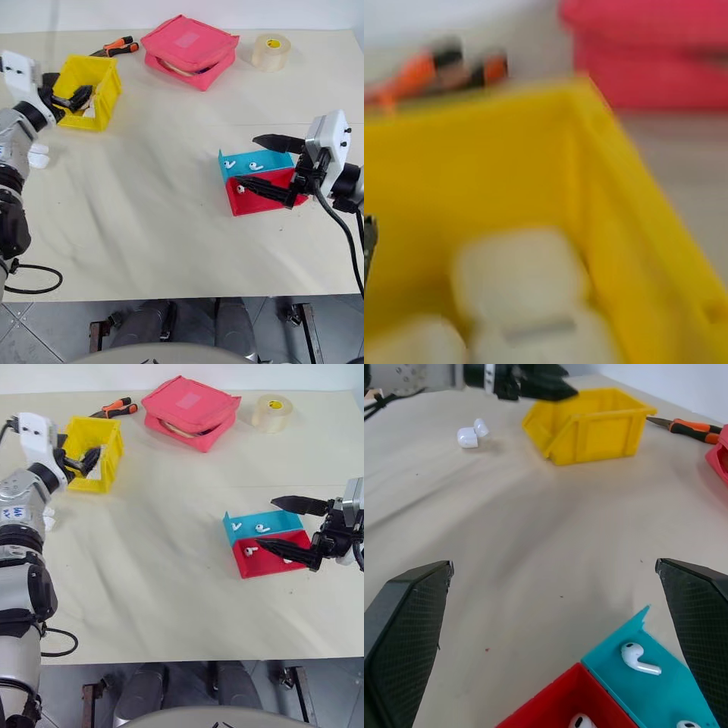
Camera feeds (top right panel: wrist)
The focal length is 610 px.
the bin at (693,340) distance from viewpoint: 0.152 meters
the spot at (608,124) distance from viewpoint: 0.219 meters
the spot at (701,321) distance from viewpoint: 0.145 meters
